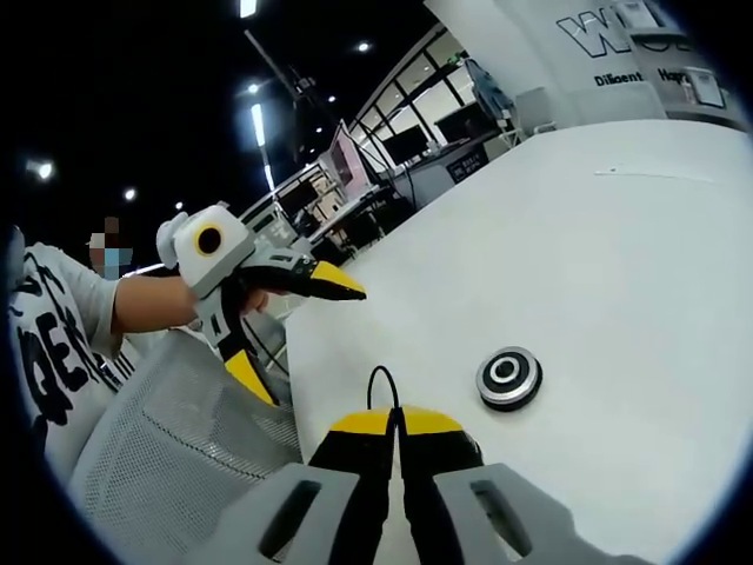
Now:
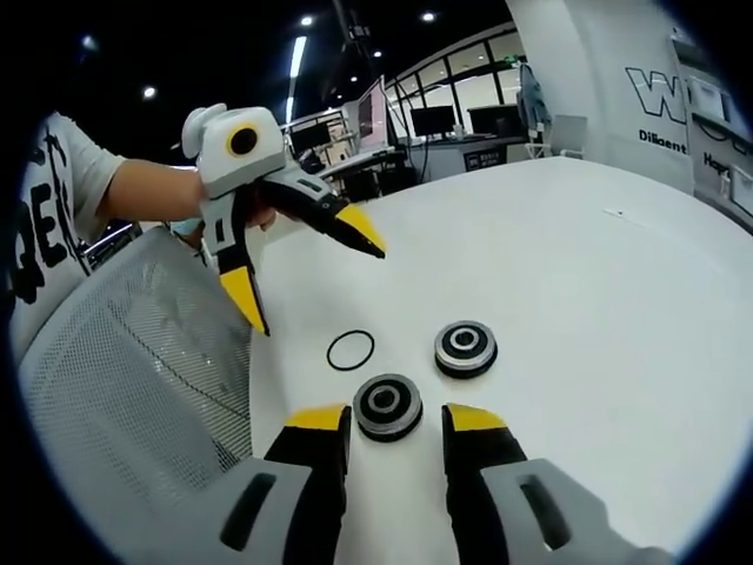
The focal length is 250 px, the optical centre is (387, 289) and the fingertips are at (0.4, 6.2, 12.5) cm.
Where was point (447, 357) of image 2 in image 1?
[492, 393]
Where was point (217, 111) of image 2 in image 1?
[179, 220]
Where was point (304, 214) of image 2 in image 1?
[288, 286]
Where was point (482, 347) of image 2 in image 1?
[526, 373]
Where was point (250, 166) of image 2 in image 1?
[223, 260]
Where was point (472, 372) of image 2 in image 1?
[521, 402]
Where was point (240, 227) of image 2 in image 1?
[234, 316]
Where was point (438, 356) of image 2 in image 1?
[482, 394]
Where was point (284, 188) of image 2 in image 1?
[261, 269]
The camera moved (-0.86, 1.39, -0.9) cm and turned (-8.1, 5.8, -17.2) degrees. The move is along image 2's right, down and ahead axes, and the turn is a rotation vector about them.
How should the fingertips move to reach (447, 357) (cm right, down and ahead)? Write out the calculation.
Same point in image 1: (492, 393)
Lens distortion: too large to triangulate
Depth ≈ 15.4 cm
Right of the camera ≈ 3.9 cm
Down from the camera ≈ 4.4 cm
From the fingertips = (right, down, depth) - fingertips = (3.9, 4.4, 15.4) - (0.4, 6.2, 12.5) = (3.5, -1.8, 2.9) cm
Between the fingers? no
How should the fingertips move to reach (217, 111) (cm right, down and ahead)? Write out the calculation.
Same point in image 1: (179, 220)
Lens distortion: too large to triangulate
Depth ≈ 13.4 cm
Right of the camera ≈ -14.6 cm
Down from the camera ≈ -15.3 cm
From the fingertips = (right, down, depth) - fingertips = (-14.6, -15.3, 13.4) - (0.4, 6.2, 12.5) = (-15.0, -21.5, 0.9) cm
Between the fingers? no
